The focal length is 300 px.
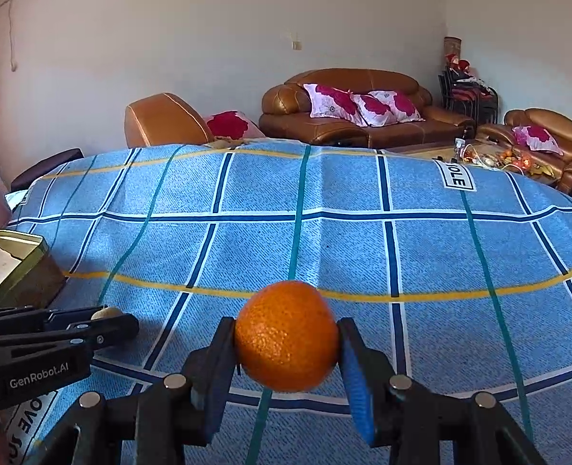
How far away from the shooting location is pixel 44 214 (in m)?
0.319

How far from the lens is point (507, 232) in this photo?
20.7 cm

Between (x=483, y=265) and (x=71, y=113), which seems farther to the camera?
(x=71, y=113)

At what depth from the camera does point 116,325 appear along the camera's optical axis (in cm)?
15.6

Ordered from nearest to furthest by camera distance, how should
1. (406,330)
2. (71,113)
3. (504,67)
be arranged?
(406,330)
(71,113)
(504,67)

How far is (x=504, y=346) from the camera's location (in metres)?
0.141

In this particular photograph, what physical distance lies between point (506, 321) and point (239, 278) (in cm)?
20.2

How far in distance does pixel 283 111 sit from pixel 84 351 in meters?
2.437

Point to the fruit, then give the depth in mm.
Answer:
(106, 312), 170 mm

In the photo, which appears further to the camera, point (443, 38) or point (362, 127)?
point (443, 38)

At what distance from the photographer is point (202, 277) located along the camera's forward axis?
22.5 cm

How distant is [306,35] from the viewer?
7.752 feet

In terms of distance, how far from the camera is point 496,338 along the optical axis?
14.8 centimetres

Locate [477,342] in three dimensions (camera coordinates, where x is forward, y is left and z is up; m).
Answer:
(0.150, -0.124, -0.069)

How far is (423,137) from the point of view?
7.487 feet

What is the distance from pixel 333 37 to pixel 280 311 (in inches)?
124.28

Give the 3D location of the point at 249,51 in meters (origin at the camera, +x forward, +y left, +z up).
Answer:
(2.244, 0.318, 1.613)

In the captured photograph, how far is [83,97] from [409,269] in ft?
8.435
